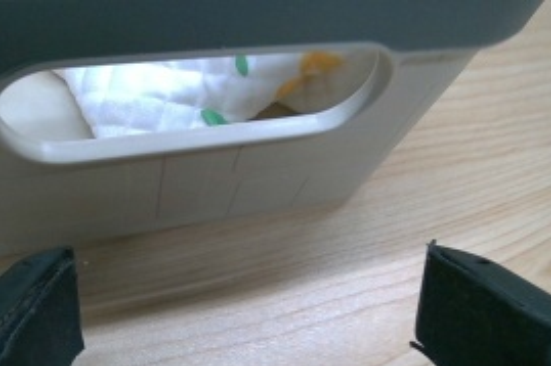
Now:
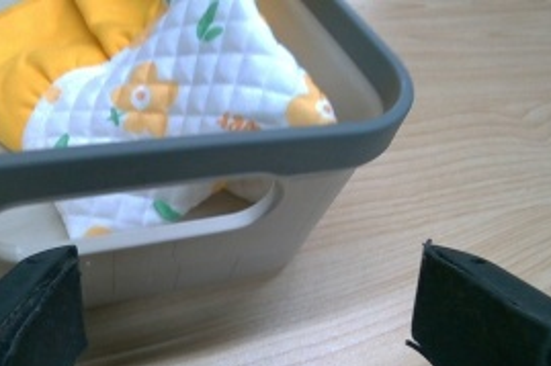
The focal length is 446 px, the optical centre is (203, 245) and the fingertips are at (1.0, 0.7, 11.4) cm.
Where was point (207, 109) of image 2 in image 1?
out of view
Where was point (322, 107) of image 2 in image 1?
out of view
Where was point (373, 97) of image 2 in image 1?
out of view
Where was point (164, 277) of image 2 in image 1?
[218, 198]
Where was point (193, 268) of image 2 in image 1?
[253, 189]
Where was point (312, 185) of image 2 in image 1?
[424, 72]
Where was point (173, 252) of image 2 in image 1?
[235, 162]
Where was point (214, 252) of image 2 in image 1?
[282, 166]
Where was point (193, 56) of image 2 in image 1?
out of view
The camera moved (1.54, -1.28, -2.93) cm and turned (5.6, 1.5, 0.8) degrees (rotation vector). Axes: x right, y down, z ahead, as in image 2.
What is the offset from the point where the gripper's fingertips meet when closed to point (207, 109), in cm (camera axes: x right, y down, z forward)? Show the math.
Match in image 1: out of view, so can't triangulate
Estimated depth ≈ 16.4 cm
Right of the camera = (x - centre x) × depth / focal length = (207 - 203) × 16.4 / 446 = 0.1 cm
Down from the camera = (y - centre y) × depth / focal length = (109 - 245) × 16.4 / 446 = -5.0 cm
Offset = (right, down, depth) - fingertips = (0.1, -5.0, 16.4) - (1.0, 0.7, 11.4) = (-0.9, -5.7, 5.0) cm
Is that point where the fingertips would close? no
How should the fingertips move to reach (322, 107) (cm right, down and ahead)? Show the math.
Match in image 1: out of view, so can't triangulate
Estimated depth ≈ 15.5 cm
Right of the camera = (x - centre x) × depth / focal length = (322 - 203) × 15.5 / 446 = 4.1 cm
Down from the camera = (y - centre y) × depth / focal length = (107 - 245) × 15.5 / 446 = -4.8 cm
Offset = (right, down, depth) - fingertips = (4.1, -4.8, 15.5) - (1.0, 0.7, 11.4) = (3.1, -5.5, 4.1) cm
Is that point where the fingertips would close? no
